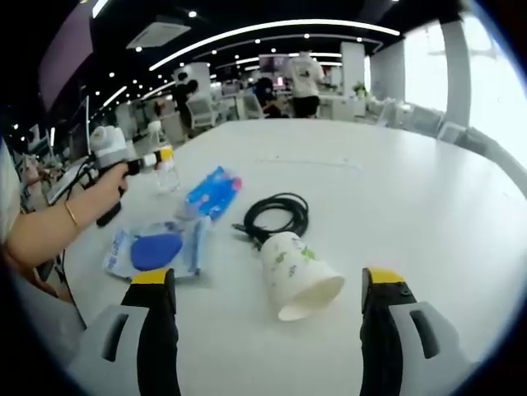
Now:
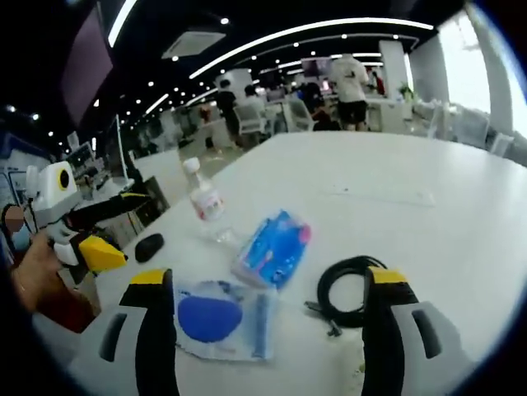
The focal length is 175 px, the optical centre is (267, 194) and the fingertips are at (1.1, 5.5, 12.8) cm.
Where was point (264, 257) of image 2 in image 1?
[201, 198]
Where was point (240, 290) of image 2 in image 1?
[182, 225]
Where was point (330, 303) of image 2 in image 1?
[254, 224]
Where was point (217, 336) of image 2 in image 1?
[161, 262]
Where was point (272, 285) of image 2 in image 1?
[207, 216]
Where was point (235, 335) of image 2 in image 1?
[175, 259]
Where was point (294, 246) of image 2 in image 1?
[227, 192]
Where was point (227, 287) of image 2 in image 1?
[172, 225]
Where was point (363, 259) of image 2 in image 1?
[284, 196]
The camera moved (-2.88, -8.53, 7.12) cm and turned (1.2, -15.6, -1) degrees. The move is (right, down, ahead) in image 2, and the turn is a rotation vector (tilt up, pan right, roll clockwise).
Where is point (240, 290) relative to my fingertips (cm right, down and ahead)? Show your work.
Match in image 1: (182, 225)
Lens distortion: too large to triangulate
Estimated depth ≈ 22.6 cm
Right of the camera ≈ -3.8 cm
Down from the camera ≈ 14.0 cm
From the fingertips = (right, down, depth) − fingertips = (-3.8, 14.0, 22.6) − (1.1, 5.5, 12.8) = (-4.9, 8.5, 9.8) cm
Would closing now pinch that exact spot? no
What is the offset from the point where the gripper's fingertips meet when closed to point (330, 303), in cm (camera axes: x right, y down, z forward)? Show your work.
Match in image 1: (254, 224)
Lens distortion: too large to triangulate
Estimated depth ≈ 18.0 cm
Right of the camera ≈ 8.0 cm
Down from the camera ≈ 13.7 cm
From the fingertips = (right, down, depth) − fingertips = (8.0, 13.7, 18.0) − (1.1, 5.5, 12.8) = (6.9, 8.2, 5.2) cm
Would closing now pinch that exact spot? no
